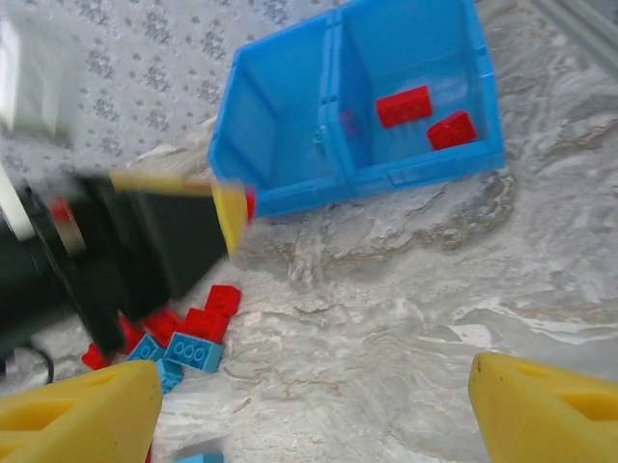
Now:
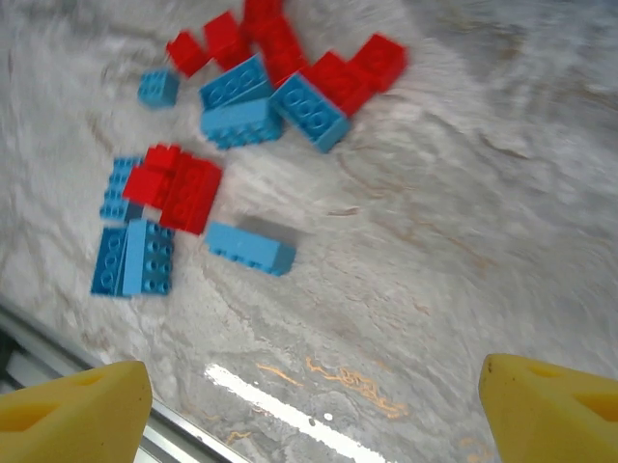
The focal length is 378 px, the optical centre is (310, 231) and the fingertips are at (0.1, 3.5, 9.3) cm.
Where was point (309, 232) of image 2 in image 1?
[226, 434]
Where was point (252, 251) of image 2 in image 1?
out of view
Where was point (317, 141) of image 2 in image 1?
[203, 367]
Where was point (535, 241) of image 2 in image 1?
[355, 354]
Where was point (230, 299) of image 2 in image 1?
out of view
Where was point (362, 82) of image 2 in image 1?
[216, 316]
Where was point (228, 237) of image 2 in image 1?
out of view
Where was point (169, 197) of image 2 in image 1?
out of view
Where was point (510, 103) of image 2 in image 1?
[304, 284]
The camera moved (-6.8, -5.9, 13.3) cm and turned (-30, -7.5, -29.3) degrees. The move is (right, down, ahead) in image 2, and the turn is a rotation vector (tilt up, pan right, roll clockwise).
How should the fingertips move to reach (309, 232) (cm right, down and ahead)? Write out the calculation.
Match in image 1: (226, 434)
Lens distortion: small
Corrected for the turn = (226, 434) rotated by (30, 7.5, 29.3) degrees = (251, 179)
Shift in x = 251 - 309 = -58 px
Pixels from centre = 251 - 310 = -59 px
Depth = (focal length * move right - pixels from centre * move ahead) / shift = (378 * (-6.8) - (-59) * 13.3) / (-58) = (-2570.4 - (-784.7)) / (-58) = -1785.7 / (-58) = 30.8 cm
Right of the camera = (x - centre x) * depth / focal length = (309 - 310) * 30.8 / 378 = -0.1 cm
Down from the camera = (y - centre y) * depth / focal length = (232 - 231) * 30.8 / 378 = 0.1 cm
From the fingertips = (right, down, depth) - fingertips = (-0.1, 0.1, 30.8) - (0.1, 3.5, 9.3) = (-0.2, -3.4, 21.5) cm
Is that point where the fingertips would close? no
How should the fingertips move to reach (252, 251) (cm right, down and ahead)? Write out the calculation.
Match in image 1: out of view, so can't triangulate
Estimated depth ≈ 27.6 cm
Right of the camera = (x - centre x) * depth / focal length = (252 - 310) * 27.6 / 378 = -4.2 cm
Down from the camera = (y - centre y) * depth / focal length = (251 - 231) * 27.6 / 378 = 1.5 cm
From the fingertips = (right, down, depth) - fingertips = (-4.2, 1.5, 27.6) - (0.1, 3.5, 9.3) = (-4.3, -2.0, 18.3) cm
Is that point where the fingertips would close? no
